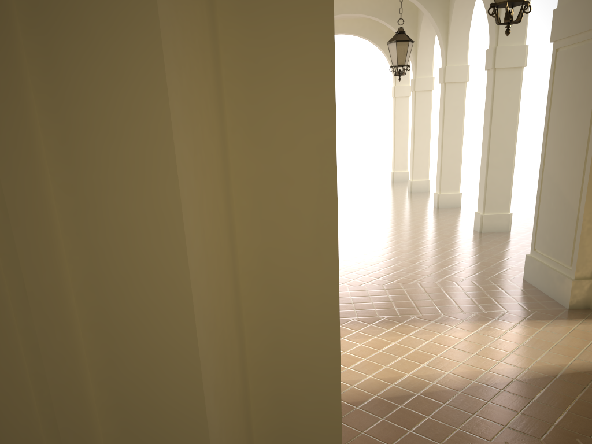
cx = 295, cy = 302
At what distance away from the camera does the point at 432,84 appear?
1800 cm

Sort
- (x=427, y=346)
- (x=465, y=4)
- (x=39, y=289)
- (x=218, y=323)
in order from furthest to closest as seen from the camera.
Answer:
(x=465, y=4), (x=427, y=346), (x=218, y=323), (x=39, y=289)

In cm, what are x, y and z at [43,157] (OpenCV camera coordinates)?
(-58, -33, 116)

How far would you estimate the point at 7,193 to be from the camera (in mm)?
1014

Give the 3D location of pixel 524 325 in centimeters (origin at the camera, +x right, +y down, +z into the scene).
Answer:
(299, 30, 663)

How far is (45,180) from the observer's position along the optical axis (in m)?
1.17

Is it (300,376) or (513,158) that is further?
(513,158)

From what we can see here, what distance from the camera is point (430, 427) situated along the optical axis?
4547mm

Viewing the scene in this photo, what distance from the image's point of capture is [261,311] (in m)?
2.37

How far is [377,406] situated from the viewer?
16.1 ft

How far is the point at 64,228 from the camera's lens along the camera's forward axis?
123 centimetres

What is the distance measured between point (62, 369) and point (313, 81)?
4.85 ft

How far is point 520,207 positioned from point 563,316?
9.28 m

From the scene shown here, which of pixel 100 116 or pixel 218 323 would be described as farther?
pixel 218 323

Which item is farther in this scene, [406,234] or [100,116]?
[406,234]

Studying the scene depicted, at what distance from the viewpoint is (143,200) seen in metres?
1.21

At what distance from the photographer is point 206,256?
1509mm

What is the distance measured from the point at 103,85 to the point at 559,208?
298 inches

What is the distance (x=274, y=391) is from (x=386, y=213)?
43.6 ft

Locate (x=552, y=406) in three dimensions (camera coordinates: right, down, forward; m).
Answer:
(2.42, 0.98, 4.77)

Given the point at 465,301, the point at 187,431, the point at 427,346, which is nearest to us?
the point at 187,431

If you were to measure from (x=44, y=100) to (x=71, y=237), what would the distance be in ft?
1.03

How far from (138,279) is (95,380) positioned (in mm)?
321
